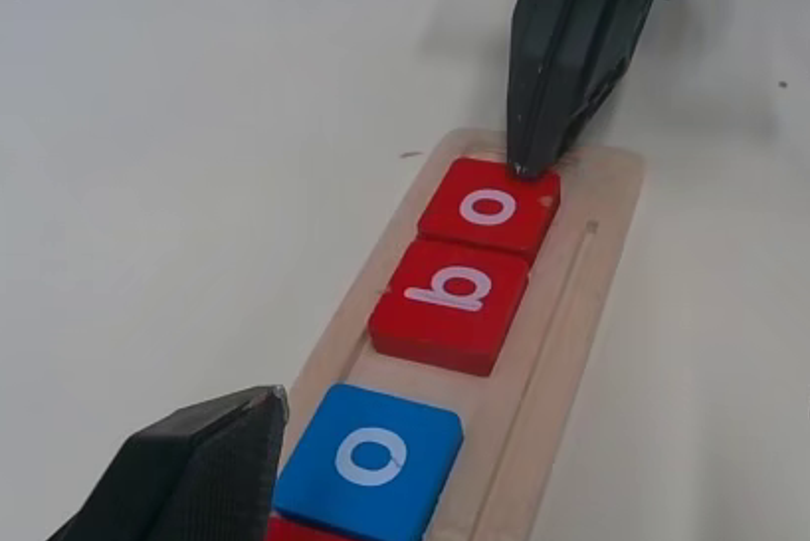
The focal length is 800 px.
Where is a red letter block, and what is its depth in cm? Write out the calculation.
Pixel: (446, 306)
Endpoints: (386, 290), (512, 319)
Apparent size = sqrt((512 - 386)^2 + (319 - 290)^2) = 129 px
True size ≈ 3.0 cm
Distance = focal length * true size / apparent size = 800 * 3.0 / 129 = 18.6 cm
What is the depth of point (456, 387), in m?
0.17
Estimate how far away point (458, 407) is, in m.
0.17
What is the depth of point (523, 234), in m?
0.19
